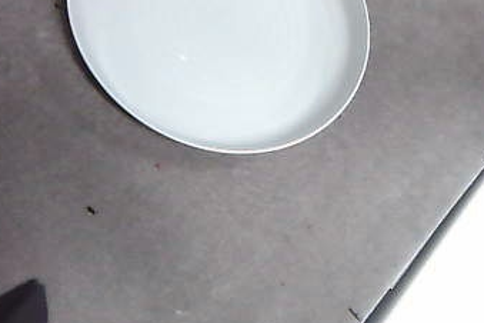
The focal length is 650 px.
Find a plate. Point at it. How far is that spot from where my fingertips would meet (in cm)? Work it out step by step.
Where the fingertips would meet: at (291, 293), depth ≈ 12.3 cm
Plate: at (220, 9), depth ≈ 40.9 cm
Forward = object depth − fingertip depth = 40.9 − 12.3 = 28.6 cm
Right of the fingertips ≈ -4.3 cm
Down from the fingertips ≈ -11.1 cm
Straight-line distance = √(forward² + right² + down²) = √(28.6² + (-4.3)² + (-11.1)²) = 31.0 cm
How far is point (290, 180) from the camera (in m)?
0.39
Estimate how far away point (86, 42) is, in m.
0.36
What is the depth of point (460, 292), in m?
0.40
